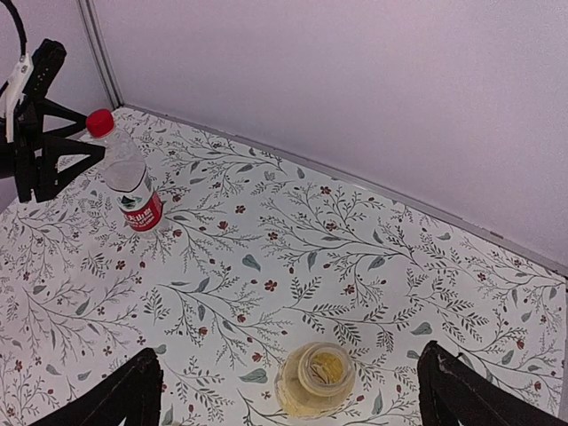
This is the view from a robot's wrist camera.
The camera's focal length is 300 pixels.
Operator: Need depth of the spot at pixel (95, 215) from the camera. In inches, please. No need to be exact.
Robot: about 19 inches
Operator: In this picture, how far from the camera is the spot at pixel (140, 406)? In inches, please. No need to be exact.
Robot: about 3 inches
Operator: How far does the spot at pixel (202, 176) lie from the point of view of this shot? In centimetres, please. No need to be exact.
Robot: about 53 centimetres
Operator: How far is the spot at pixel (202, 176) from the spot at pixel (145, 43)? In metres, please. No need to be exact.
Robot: about 0.34 metres
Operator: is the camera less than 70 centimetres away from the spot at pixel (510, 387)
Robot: yes
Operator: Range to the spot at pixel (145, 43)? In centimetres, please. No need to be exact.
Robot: about 54 centimetres
